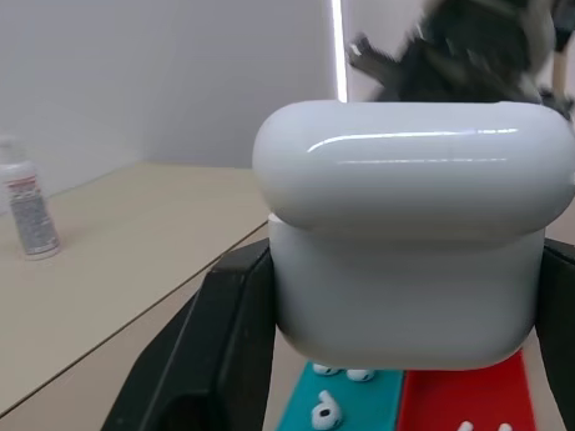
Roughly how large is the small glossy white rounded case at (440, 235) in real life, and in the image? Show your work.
Actual span ≈ 4.8 cm
Endpoints: (269, 234), (542, 236)
Span in pixels = √((542 − 269)² + (236 − 234)²) = 273 px
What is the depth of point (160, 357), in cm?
6.5
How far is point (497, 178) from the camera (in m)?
0.070
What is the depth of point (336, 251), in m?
0.086
